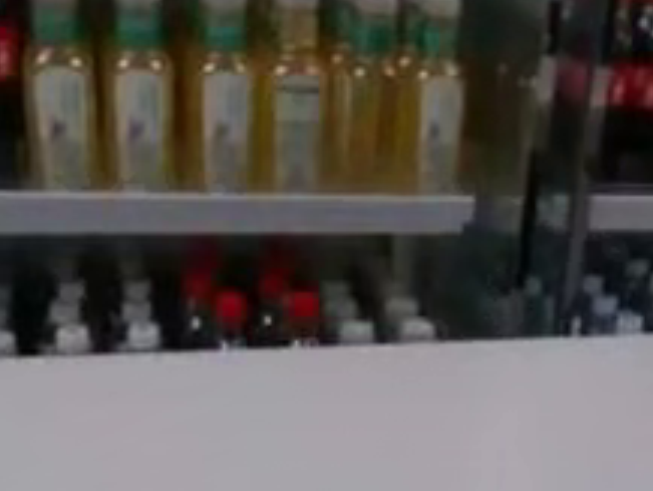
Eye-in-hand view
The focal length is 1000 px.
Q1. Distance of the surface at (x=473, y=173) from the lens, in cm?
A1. 104.9 cm.

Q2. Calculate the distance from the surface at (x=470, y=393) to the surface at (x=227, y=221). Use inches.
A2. 22.9 in.

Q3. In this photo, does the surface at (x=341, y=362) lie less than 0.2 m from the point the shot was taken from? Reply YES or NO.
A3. NO.

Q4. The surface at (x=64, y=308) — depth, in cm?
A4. 106.6 cm.

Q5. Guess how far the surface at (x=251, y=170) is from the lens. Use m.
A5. 1.010 m.

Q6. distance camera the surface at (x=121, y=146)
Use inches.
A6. 38.2 in.

